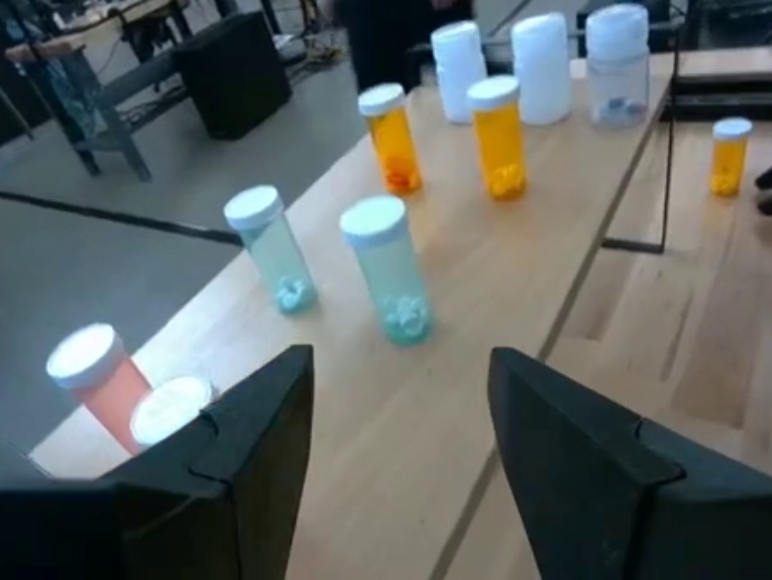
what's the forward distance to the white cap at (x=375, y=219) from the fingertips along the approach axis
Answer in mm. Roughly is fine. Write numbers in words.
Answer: One hundred nine millimetres.
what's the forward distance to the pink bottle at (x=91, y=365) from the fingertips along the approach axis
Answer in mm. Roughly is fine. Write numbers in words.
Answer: Seventy-two millimetres.
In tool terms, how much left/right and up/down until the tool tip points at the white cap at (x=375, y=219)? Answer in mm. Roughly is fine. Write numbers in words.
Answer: Five millimetres to the left, four millimetres up.
